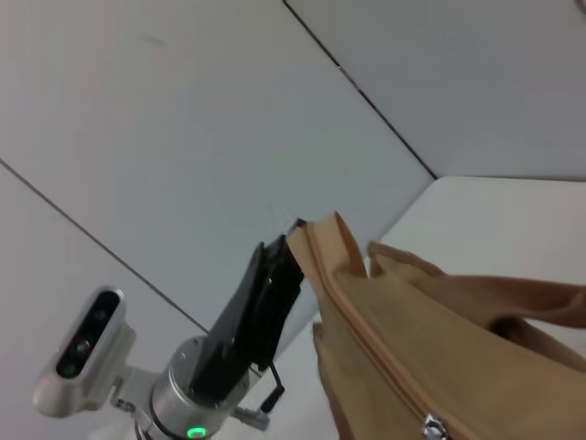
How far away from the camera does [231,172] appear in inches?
30.02

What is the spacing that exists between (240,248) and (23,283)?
27.5cm

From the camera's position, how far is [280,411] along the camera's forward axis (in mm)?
703

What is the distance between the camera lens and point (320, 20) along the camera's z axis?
2.467 feet

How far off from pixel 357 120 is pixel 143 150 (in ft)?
1.010

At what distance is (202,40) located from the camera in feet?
2.400

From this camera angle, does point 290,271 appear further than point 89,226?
No

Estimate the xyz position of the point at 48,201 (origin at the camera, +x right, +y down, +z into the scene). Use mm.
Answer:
(-310, -25, 691)

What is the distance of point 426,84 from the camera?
0.672m

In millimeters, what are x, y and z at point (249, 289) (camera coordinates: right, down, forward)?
(-31, 42, 344)

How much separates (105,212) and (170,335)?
186 mm

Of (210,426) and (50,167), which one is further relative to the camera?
(50,167)

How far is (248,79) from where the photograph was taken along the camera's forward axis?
2.484 ft

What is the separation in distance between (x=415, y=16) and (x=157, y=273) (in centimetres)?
45.0

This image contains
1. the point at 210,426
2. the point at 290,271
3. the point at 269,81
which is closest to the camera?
the point at 290,271

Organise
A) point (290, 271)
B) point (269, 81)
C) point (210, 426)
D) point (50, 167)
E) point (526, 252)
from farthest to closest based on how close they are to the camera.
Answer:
point (269, 81) → point (50, 167) → point (526, 252) → point (210, 426) → point (290, 271)

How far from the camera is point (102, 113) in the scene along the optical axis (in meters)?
0.700

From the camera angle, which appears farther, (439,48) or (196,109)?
(196,109)

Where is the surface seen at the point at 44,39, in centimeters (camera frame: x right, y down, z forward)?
(-30.5, -21.7, 67.1)

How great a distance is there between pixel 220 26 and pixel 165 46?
0.255ft

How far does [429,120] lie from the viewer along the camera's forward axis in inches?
28.80

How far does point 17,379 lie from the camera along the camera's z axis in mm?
701

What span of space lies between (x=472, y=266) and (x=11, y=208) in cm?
54.8
